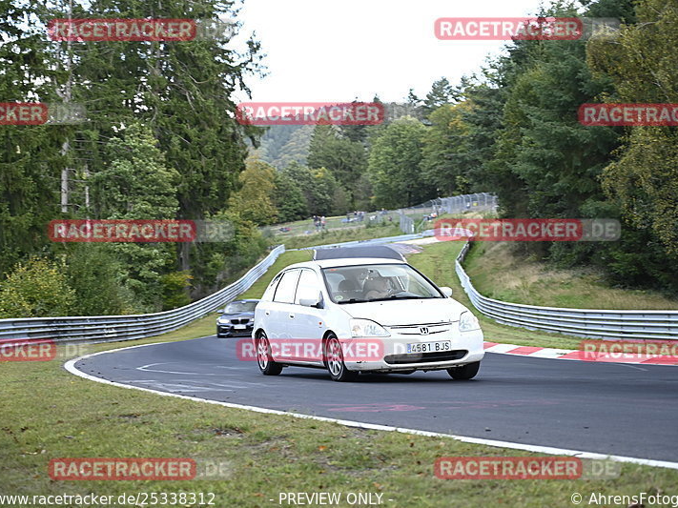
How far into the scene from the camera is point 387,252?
70.5 meters

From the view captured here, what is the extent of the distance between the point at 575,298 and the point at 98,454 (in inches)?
1467

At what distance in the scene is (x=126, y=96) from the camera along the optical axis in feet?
174

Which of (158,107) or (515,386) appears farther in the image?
(158,107)

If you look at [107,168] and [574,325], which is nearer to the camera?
[574,325]

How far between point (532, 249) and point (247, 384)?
149ft

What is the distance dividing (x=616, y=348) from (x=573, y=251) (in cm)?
2842

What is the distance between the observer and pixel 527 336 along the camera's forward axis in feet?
88.8

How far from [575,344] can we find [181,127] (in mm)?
37335

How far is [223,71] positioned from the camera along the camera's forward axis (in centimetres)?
6096

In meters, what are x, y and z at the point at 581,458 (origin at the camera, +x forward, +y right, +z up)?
(5.94, 1.60, -1.35)

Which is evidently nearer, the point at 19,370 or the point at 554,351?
the point at 19,370

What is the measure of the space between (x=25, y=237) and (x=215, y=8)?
30.3 metres

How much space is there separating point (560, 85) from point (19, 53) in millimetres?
26157

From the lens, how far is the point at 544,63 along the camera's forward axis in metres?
46.6

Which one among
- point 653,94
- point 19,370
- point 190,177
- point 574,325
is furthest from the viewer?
point 190,177

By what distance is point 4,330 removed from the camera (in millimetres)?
23344

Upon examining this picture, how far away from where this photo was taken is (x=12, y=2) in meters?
37.5

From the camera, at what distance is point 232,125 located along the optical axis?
60531 millimetres

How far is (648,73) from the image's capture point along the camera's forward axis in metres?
31.6

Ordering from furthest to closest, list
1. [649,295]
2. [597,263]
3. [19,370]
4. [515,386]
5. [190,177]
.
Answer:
[190,177] > [597,263] > [649,295] > [19,370] > [515,386]

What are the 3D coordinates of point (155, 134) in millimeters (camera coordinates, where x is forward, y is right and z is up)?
(54682, -11171, 7272)

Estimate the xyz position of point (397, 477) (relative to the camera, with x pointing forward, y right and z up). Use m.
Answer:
(5.78, 0.37, -1.44)
